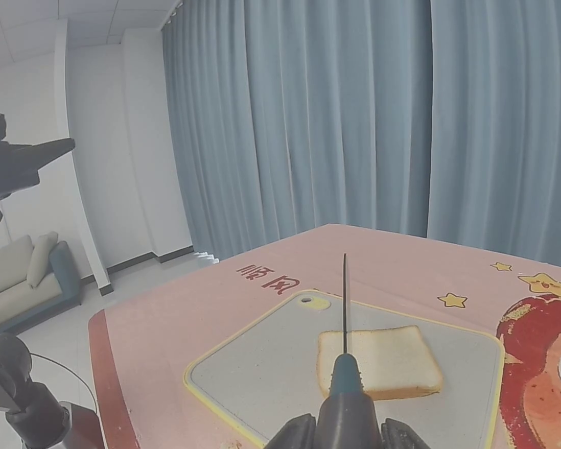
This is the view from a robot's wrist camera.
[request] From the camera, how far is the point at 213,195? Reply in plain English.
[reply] The point at 213,195 is at a depth of 257.4cm.
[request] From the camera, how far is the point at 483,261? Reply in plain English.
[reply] The point at 483,261 is at a depth of 35.8cm.
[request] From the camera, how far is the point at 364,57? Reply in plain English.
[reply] The point at 364,57 is at a depth of 105.2cm.
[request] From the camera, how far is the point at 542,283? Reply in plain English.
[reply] The point at 542,283 is at a depth of 25.5cm.
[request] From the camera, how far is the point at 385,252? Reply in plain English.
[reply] The point at 385,252 is at a depth of 45.8cm.
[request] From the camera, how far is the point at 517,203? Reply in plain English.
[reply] The point at 517,203 is at a depth of 69.9cm.
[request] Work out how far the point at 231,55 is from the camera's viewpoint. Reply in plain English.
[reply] The distance between the lens and the point at 231,55 is 187.3cm.
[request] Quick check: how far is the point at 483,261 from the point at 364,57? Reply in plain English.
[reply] A string stretched from the point at 483,261 to the point at 364,57 would measure 104.8cm.
